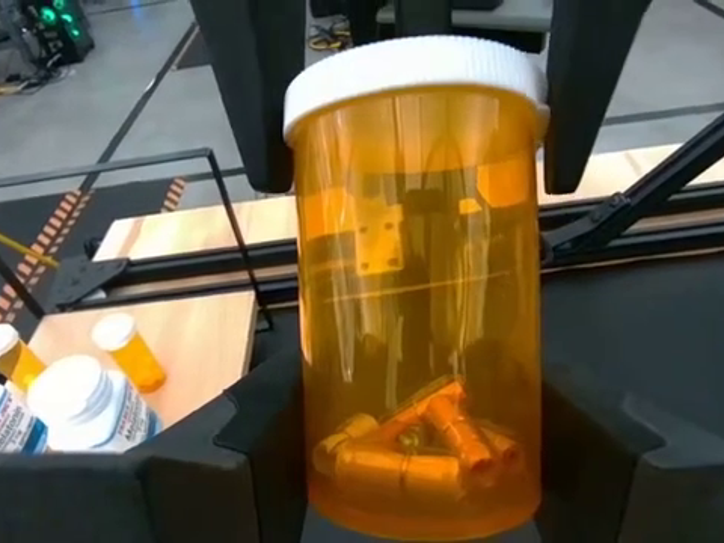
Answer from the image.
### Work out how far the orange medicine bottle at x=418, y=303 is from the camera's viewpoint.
approx. 2.6in

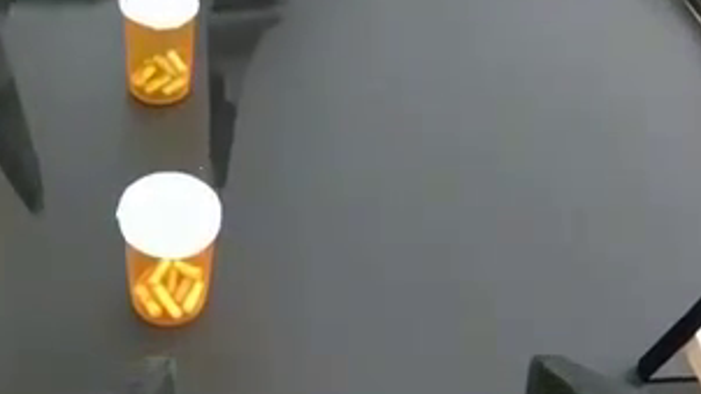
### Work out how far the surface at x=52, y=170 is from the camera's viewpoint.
approx. 16.3in

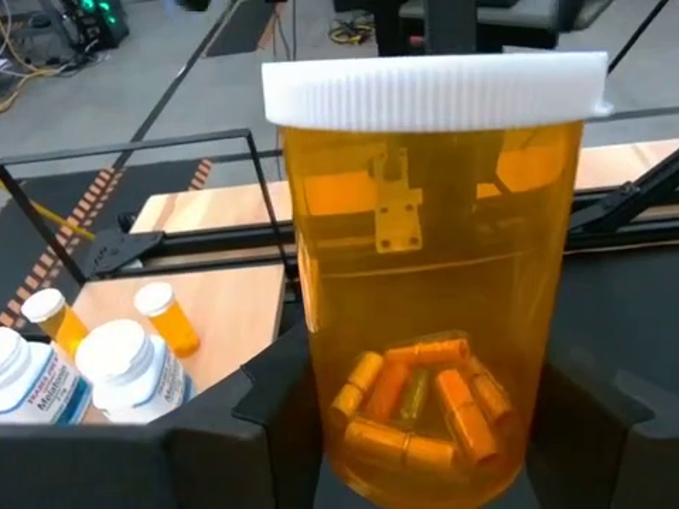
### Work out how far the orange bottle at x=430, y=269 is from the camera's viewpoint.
approx. 2.6in

